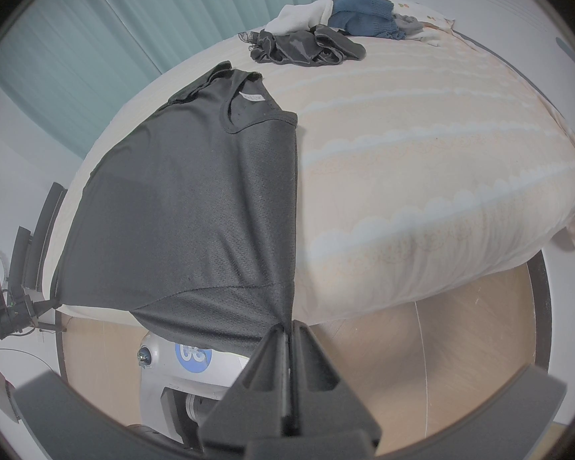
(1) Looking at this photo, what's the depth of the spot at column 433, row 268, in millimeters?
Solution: It's about 98 millimeters away.
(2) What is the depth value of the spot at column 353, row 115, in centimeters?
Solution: The spot at column 353, row 115 sits about 15.0 centimeters away.
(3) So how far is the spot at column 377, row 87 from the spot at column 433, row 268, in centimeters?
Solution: It's about 21.5 centimeters.
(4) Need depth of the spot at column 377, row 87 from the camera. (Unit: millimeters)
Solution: Looks like 163 millimeters.
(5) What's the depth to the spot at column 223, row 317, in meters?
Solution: I'd estimate 0.112 meters.
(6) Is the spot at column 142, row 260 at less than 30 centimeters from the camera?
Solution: yep
